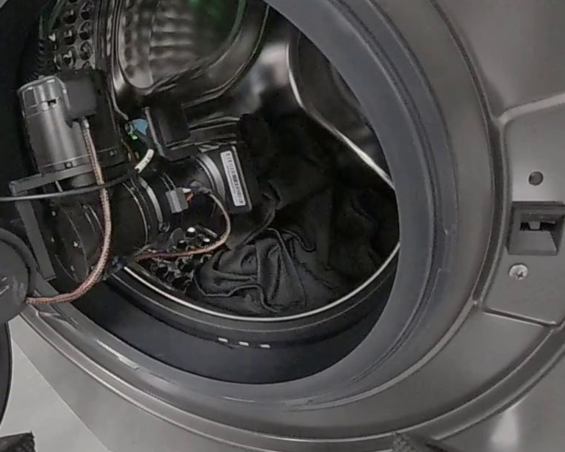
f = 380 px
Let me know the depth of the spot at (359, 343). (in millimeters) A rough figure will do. Roughly 212 millimetres.
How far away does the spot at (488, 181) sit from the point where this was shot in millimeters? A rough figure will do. Roughly 140 millimetres.
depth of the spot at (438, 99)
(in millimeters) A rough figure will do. Roughly 129 millimetres.
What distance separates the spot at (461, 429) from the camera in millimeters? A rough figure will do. Roughly 215 millimetres.
